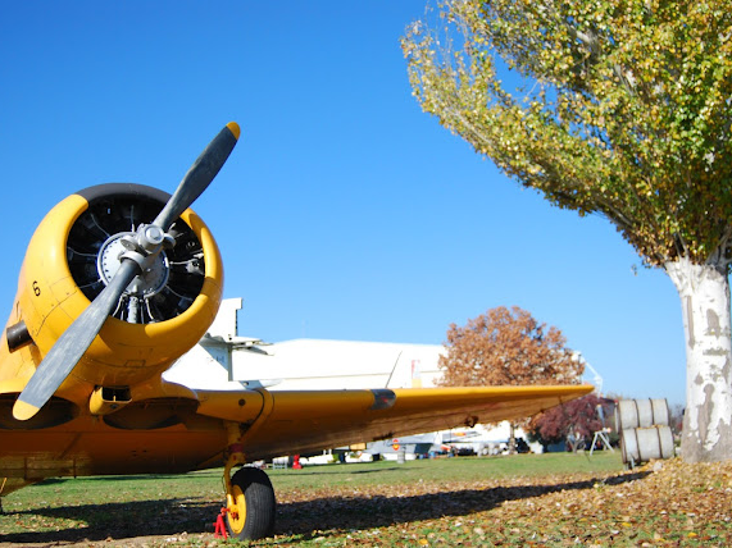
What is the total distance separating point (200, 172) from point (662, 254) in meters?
9.97

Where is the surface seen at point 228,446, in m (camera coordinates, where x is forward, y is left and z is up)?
(7.82, 1.50, -1.89)

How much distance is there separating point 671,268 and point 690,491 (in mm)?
5228

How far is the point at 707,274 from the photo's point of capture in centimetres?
1299

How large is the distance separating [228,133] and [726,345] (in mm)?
9951

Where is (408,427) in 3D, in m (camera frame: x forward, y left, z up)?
(9.90, -0.59, -2.13)

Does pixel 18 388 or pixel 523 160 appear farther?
pixel 523 160

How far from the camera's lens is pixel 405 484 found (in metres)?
15.1

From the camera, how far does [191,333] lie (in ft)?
20.7

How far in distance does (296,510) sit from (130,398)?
472 cm

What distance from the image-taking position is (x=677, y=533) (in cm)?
619

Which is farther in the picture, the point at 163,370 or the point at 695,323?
the point at 695,323

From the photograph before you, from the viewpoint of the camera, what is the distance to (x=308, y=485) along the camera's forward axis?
16.1 meters

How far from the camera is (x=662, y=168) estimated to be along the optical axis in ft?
39.6

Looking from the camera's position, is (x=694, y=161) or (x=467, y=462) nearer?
(x=694, y=161)

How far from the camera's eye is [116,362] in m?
6.13

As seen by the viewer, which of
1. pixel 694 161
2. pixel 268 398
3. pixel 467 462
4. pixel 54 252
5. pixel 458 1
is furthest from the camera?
pixel 467 462

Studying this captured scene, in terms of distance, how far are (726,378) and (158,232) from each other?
10.7 m

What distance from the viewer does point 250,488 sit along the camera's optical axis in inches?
281

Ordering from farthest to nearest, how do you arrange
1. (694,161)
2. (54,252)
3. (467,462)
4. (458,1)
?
(467,462) > (458,1) > (694,161) > (54,252)

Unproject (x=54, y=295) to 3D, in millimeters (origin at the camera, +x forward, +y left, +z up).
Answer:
(6025, 2619, -178)

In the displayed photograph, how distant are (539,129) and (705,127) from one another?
295 centimetres

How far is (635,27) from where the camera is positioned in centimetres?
1179
